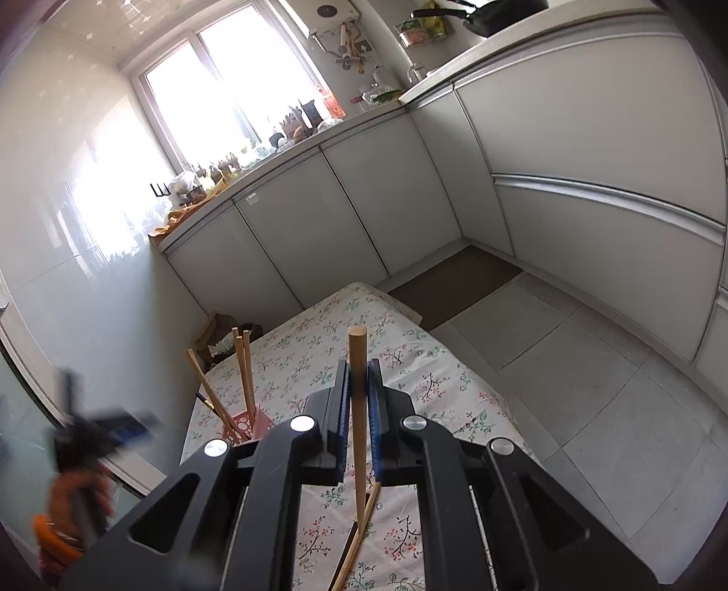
| Euclidean the spot at pixel (174, 159)–the spot at pixel (218, 265) (cm) | 102.1 |
| depth to the spot at pixel (174, 159) (cm) | 135.0 |
| the spot at pixel (547, 156) / the spot at pixel (245, 243) distance (cm) | 106.9 |
| camera range to the spot at pixel (218, 265) (cm) | 106.3 |
| the spot at pixel (547, 156) depth estimate (cm) | 47.7 |
| the spot at pixel (245, 243) observed depth (cm) | 105.4 |
| the spot at pixel (240, 232) depth estimate (cm) | 103.2 |
